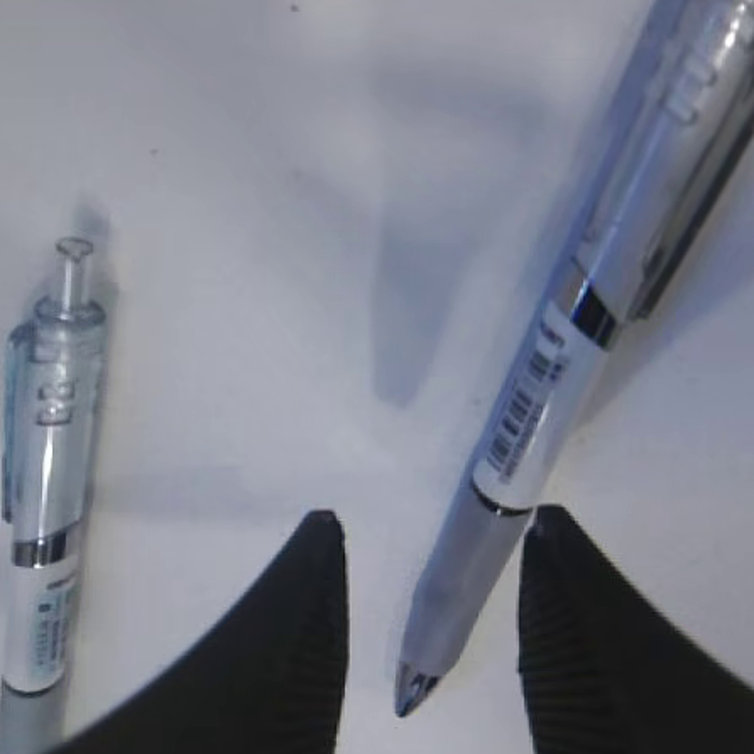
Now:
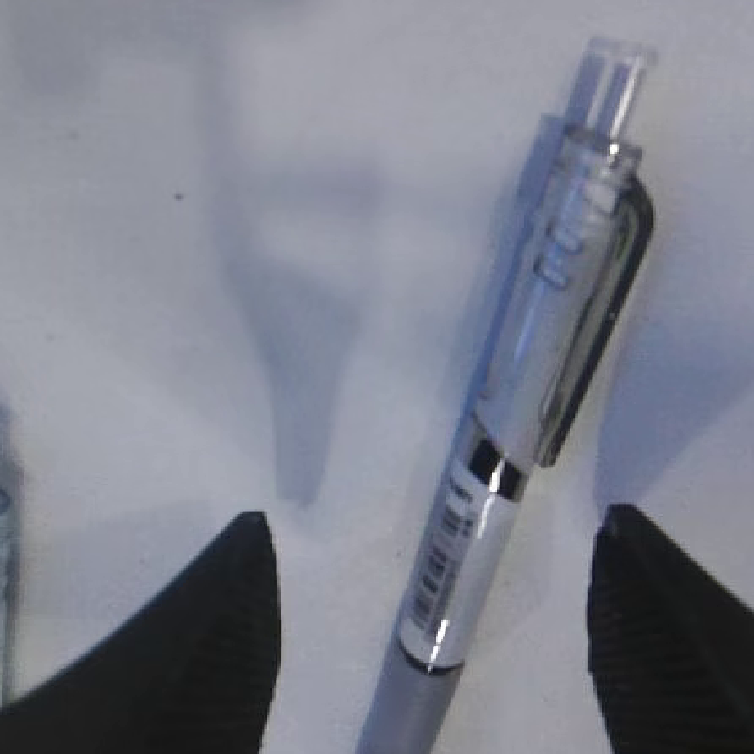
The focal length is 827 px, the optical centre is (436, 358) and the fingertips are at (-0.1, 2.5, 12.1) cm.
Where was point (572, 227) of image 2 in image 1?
[707, 56]
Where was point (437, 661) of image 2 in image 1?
[508, 504]
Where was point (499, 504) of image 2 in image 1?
[591, 351]
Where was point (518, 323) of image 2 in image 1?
[634, 161]
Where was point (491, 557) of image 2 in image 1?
[575, 401]
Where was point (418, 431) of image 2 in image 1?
[511, 274]
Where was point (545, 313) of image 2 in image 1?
[664, 151]
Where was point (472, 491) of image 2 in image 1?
[565, 335]
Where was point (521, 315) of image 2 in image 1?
[639, 152]
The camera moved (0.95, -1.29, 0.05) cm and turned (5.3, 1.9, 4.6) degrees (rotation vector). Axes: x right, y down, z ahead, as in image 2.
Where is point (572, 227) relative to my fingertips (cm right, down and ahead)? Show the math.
Same point in image 1: (707, 56)
Lens distortion: small
Without the rotation = (707, 56) rotated by (-5.3, -1.9, -4.6) degrees = (648, 124)
Shift in y = 124 - 227 = -103 px
Pixels from centre = 124 - 358 = -234 px
Depth = (focal length * move down - pixels from centre * move ahead) / shift = (827 * (-1.29) - (-234) * 0.05) / (-103) = (-1066.83 - (-11.7)) / (-103) = -1055.13 / (-103) = 10.2 cm
Right of the camera = (x - centre x) * depth / focal length = (572 - 436) * 10.2 / 827 = 1.7 cm
Down from the camera = (y - centre y) * depth / focal length = (227 - 358) * 10.2 / 827 = -1.6 cm
Offset = (right, down, depth) - fingertips = (1.7, -1.6, 10.2) - (-0.1, 2.5, 12.1) = (1.8, -4.1, -1.9) cm
Between the fingers? no
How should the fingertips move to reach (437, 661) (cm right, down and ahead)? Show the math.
Same point in image 1: (508, 504)
Lens distortion: small
Without the rotation = (508, 504) rotated by (-5.3, -1.9, -4.6) degrees = (496, 579)
Shift in y = 579 - 661 = -82 px
Pixels from centre = 579 - 358 = 221 px
Depth = (focal length * move down - pixels from centre * move ahead) / shift = (827 * (-1.29) - 221 * 0.05) / (-82) = (-1066.83 - 11.05) / (-82) = -1077.88 / (-82) = 13.1 cm
Right of the camera = (x - centre x) * depth / focal length = (437 - 436) * 13.1 / 827 = 0.0 cm
Down from the camera = (y - centre y) * depth / focal length = (661 - 358) * 13.1 / 827 = 4.8 cm
Offset = (right, down, depth) - fingertips = (0.0, 4.8, 13.1) - (-0.1, 2.5, 12.1) = (0.1, 2.3, 1.0) cm
Between the fingers? no
